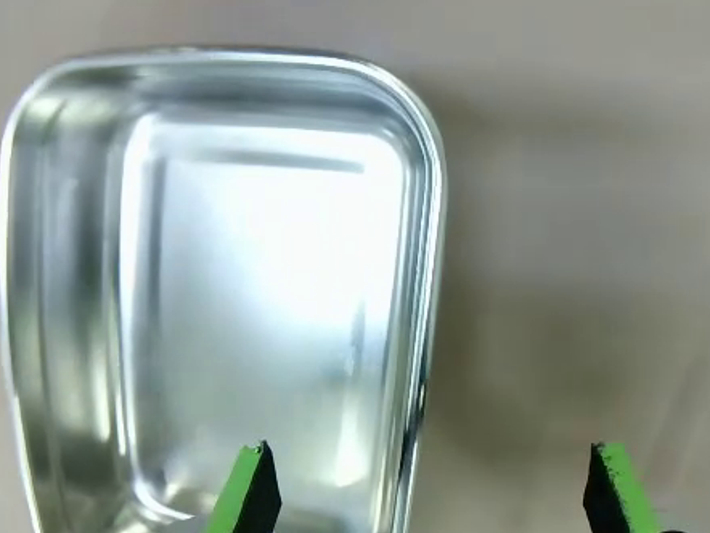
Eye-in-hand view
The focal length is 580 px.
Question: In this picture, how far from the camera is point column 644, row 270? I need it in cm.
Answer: 17.2 cm

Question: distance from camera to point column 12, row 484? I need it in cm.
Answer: 23.5 cm

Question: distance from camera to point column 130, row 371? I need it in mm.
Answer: 206 mm

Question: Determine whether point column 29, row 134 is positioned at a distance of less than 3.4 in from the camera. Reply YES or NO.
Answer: NO

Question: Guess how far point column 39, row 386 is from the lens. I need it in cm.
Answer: 16.6 cm

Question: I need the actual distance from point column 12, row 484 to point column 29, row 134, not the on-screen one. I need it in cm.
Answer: 18.3 cm

